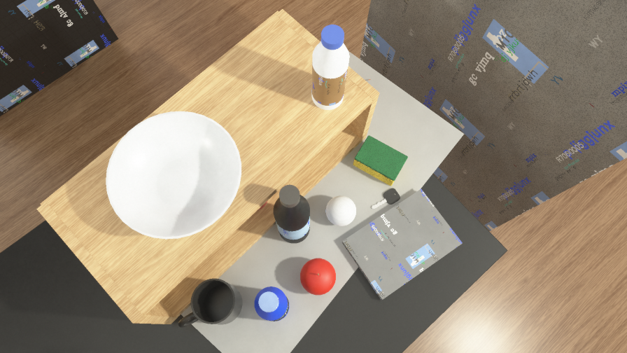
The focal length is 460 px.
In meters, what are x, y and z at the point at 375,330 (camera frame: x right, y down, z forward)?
(0.111, 0.275, 0.832)

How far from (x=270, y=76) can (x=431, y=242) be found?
42.0cm

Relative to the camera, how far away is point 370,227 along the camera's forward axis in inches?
34.29

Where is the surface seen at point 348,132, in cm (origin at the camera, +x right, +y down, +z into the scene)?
(6.9, -8.8, 93.0)

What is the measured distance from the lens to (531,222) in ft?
5.209

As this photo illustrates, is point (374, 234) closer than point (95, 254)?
No

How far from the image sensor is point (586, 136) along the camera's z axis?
0.874m

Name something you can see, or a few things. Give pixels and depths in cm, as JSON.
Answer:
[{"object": "book", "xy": [401, 244], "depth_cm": 86.2}, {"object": "bowl", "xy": [173, 175], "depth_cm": 71.3}, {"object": "ball", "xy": [341, 211], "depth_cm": 83.9}, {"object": "mug", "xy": [213, 303], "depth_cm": 83.6}]

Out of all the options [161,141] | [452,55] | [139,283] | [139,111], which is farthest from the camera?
[139,111]

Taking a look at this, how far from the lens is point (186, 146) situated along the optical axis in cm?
72.3

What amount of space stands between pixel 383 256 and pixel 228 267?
0.287 metres

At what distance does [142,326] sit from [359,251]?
1.352 ft

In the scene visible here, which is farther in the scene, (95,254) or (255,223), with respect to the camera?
(255,223)

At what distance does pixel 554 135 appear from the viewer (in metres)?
0.940

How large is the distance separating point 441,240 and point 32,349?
757mm

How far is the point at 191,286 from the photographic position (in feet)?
2.735

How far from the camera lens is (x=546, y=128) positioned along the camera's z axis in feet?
3.099

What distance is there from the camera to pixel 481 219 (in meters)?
1.449
